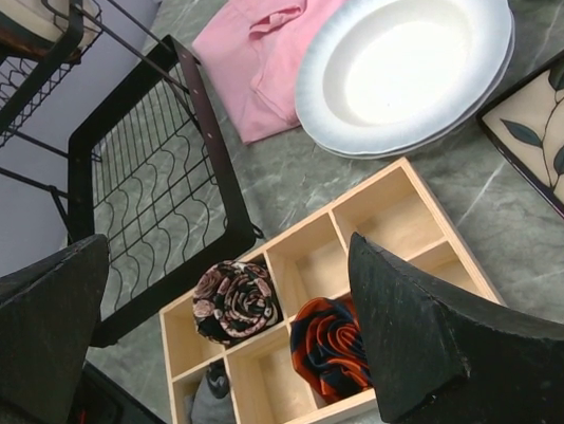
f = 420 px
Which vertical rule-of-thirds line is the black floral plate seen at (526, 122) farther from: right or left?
left

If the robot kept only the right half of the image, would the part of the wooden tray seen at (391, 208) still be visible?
yes

